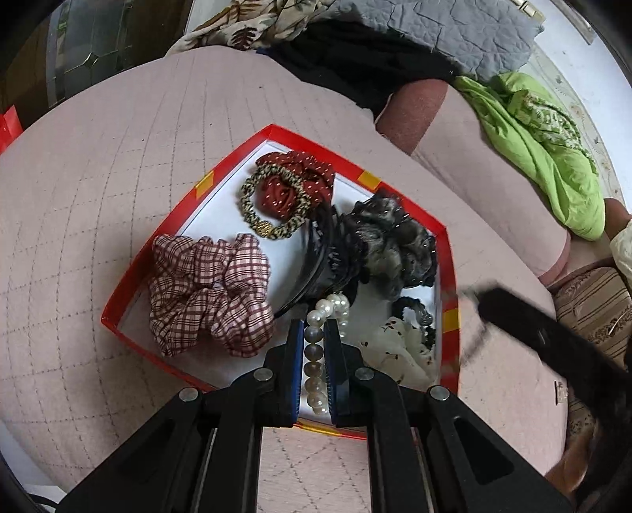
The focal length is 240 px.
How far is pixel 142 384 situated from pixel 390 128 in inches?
23.65

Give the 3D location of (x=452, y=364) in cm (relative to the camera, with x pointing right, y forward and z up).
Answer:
(13.0, 18.9, -9.2)

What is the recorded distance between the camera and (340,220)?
0.650ft

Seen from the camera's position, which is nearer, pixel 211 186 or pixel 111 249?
pixel 111 249

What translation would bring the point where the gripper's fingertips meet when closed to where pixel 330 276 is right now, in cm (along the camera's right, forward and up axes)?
(1.1, 4.2, 2.8)

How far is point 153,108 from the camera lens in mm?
228

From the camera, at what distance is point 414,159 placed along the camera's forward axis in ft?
1.61

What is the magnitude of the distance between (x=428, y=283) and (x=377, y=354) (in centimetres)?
13.8

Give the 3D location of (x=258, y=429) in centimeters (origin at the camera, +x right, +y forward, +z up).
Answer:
(-1.6, 5.9, -4.8)

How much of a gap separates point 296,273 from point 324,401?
0.10 metres

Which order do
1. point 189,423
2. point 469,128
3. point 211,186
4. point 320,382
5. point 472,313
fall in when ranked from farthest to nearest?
point 469,128
point 472,313
point 211,186
point 320,382
point 189,423

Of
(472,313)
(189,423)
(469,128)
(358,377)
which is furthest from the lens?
(469,128)

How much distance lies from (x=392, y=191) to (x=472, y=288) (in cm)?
19.3

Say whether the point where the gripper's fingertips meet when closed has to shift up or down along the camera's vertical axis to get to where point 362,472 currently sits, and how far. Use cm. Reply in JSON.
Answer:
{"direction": "down", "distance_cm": 11.9}

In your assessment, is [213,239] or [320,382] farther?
[213,239]

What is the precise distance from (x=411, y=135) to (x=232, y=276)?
1.685ft

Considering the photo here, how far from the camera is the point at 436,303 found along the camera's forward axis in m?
0.25

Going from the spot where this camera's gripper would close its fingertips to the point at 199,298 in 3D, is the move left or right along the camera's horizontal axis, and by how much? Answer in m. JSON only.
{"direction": "left", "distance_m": 0.060}

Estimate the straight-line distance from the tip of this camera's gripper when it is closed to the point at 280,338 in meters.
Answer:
0.04

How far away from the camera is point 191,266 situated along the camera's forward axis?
0.13 meters

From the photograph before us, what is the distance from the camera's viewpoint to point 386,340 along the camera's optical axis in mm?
141

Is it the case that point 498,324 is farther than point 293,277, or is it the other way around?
point 293,277

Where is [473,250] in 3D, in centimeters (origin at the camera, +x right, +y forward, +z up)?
(28.5, 36.8, 2.7)

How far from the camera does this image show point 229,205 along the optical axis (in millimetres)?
193

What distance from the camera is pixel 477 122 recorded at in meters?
0.41

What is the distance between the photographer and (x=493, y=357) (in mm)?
262

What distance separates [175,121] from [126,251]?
195 millimetres
